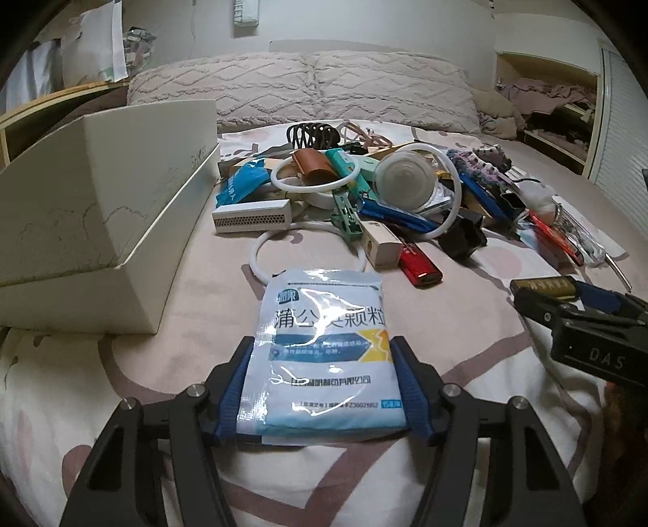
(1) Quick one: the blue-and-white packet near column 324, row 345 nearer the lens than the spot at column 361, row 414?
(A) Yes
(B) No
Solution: B
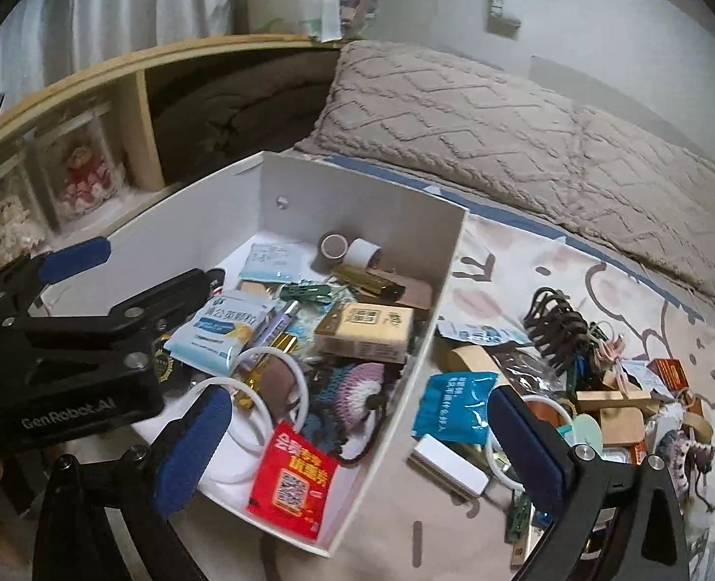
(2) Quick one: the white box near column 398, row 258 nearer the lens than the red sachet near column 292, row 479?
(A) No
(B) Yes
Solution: A
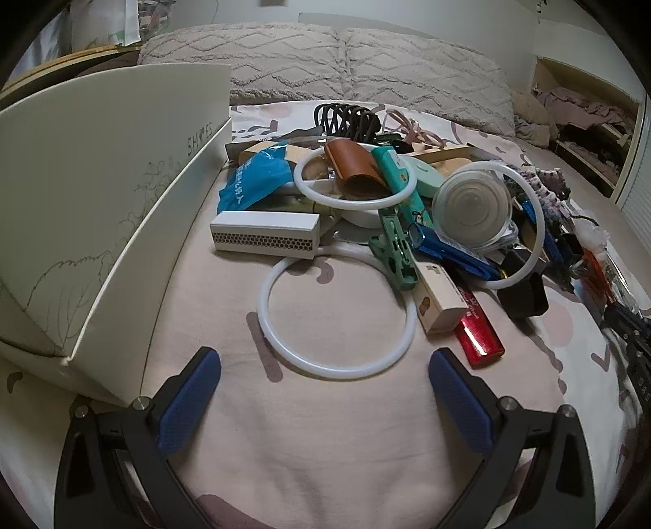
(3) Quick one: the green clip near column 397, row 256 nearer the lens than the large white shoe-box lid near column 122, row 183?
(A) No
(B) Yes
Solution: A
